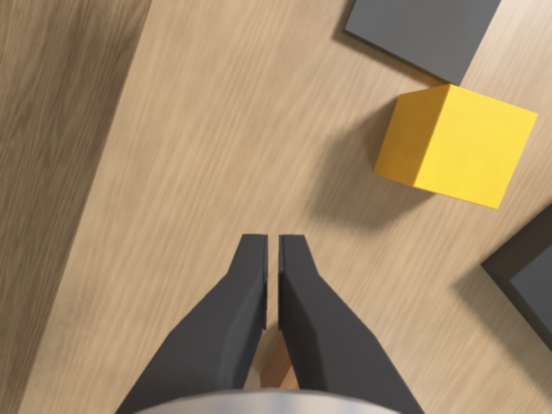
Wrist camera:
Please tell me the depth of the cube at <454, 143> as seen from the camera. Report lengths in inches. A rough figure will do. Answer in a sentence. The distance between the lens and the cube at <454, 143> is 7 inches.
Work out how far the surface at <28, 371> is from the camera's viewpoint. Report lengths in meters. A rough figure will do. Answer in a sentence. Seen from the camera, the surface at <28, 371> lies at a depth of 1.14 meters.
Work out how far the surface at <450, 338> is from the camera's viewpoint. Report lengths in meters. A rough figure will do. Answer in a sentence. Looking through the camera, the surface at <450, 338> is about 0.29 meters away.
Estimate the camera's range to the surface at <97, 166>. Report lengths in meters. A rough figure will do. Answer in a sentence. In this image, the depth of the surface at <97, 166> is roughly 0.23 meters.
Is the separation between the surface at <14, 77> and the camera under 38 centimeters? No
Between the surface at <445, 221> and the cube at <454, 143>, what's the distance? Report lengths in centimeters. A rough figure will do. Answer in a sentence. A straight line from the surface at <445, 221> to the cube at <454, 143> would be 10 centimeters long.
